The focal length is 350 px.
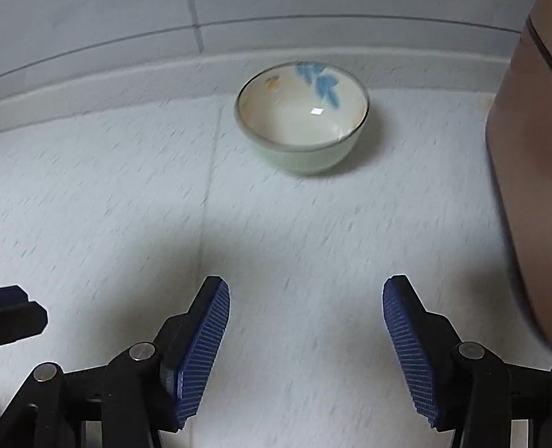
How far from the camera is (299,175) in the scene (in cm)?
27.2

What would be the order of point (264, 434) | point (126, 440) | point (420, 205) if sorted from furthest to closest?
point (420, 205)
point (264, 434)
point (126, 440)

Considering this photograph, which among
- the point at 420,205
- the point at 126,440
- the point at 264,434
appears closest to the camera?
the point at 126,440

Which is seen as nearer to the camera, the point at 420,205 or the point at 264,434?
the point at 264,434

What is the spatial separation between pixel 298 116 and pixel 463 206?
155 millimetres

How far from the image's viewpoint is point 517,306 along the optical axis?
0.647 feet

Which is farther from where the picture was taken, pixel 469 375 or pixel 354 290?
pixel 354 290

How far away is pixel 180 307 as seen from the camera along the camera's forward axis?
223 mm

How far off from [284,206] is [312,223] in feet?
0.083

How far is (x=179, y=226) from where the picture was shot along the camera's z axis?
258 millimetres

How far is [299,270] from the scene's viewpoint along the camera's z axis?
23.3cm

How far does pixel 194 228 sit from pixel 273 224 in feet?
0.193

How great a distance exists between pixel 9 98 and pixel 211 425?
0.400 m

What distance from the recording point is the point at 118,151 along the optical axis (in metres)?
0.306

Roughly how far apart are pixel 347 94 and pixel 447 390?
24.3cm

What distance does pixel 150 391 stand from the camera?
71 millimetres

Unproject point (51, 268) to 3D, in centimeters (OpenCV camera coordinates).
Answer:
(-18.6, 4.1, 24.6)

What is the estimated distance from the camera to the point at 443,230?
9.35 inches

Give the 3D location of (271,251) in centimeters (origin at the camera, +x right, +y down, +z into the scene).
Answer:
(-0.3, 1.9, 24.2)

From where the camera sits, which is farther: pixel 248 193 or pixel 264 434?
pixel 248 193

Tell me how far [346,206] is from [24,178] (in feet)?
1.089

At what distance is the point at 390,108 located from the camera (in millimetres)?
304

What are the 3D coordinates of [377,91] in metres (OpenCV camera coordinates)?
(0.099, -0.130, 0.316)
